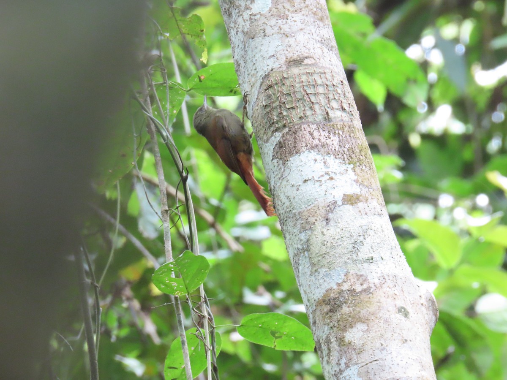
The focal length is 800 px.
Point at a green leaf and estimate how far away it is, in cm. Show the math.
Position in the image: (379, 58)
Edges: (332, 17), (426, 98)
Apparent span = sqrt((426 - 332)^2 + (98 - 17)^2) = 124 px
True span: about 15.6 cm
Distance from the camera = focal length * true span / apparent span = 800 * 15.6 / 124 = 100.6 cm
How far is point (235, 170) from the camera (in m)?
0.957
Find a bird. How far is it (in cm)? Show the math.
Position in the image: (231, 147)
Edges: (204, 96), (275, 215)
Apparent span = sqrt((275 - 204)^2 + (215 - 96)^2) = 139 px
True span: about 16.7 cm
Distance from the camera = focal length * true span / apparent span = 800 * 16.7 / 139 = 96.1 cm
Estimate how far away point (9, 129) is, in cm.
39.7
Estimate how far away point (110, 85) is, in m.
0.412
